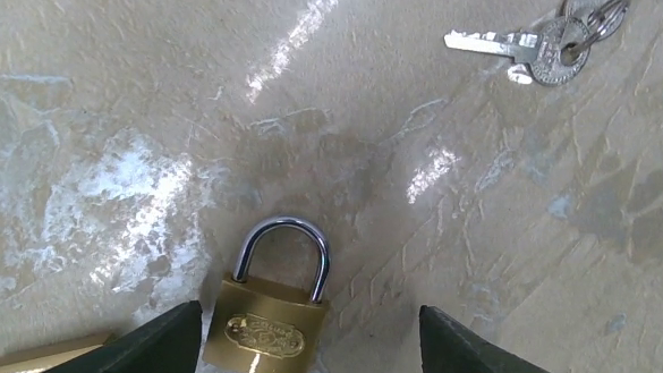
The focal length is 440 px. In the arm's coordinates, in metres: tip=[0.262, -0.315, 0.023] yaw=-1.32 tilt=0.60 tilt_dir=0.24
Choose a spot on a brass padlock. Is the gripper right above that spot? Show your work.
Brass padlock: pixel (268, 332)
Where the gripper would land: (309, 312)
Offset right in the image: about -0.014 m
Offset up in the image: about -0.006 m
Image right, in the arm's axes = (cos(yaw), sin(yaw)) = (cos(-1.32), sin(-1.32)) = (0.248, -0.969)
Image up, in the arm's axes = (-sin(yaw), cos(yaw)) = (0.969, 0.248)
Move = offset right * image right + offset up * image up = -0.014 * (0.248, -0.969) + (-0.006) * (0.969, 0.248) = (-0.009, 0.012) m
Target = tip + move = (0.262, -0.315) + (-0.009, 0.012) = (0.253, -0.303) m
Distance to move = sqrt((-0.009)^2 + 0.012^2) = 0.015 m
Lined up (within 0.02 m)? 0.015 < 0.02, so yes
